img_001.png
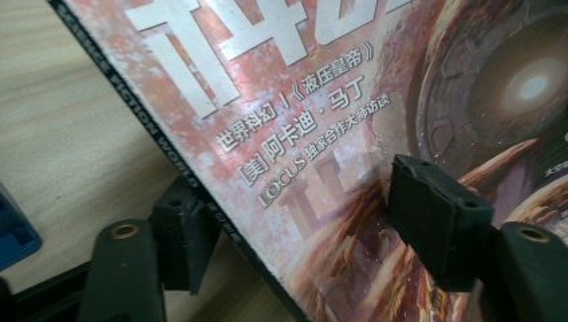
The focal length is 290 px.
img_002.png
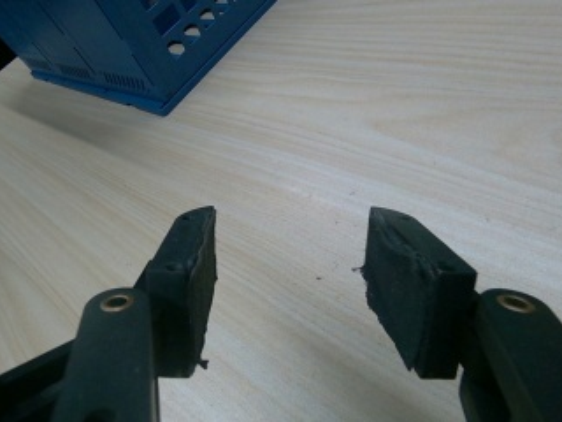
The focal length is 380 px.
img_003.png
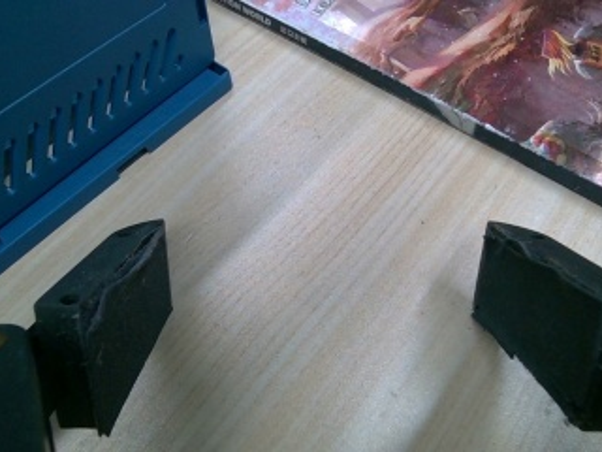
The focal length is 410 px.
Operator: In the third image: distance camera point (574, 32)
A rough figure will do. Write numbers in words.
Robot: fourteen centimetres
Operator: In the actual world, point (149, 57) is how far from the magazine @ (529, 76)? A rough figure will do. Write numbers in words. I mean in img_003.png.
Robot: twelve centimetres
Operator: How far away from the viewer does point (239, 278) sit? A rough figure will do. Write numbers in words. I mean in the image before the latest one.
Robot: seventeen centimetres
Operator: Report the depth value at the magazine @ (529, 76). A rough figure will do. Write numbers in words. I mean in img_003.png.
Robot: thirteen centimetres
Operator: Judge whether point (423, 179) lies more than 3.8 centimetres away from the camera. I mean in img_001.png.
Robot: yes
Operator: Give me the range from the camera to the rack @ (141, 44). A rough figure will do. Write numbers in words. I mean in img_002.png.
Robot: twenty-four centimetres
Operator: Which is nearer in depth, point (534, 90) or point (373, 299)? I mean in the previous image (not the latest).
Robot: point (373, 299)
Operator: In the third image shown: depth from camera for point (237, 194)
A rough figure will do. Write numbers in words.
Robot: twelve centimetres
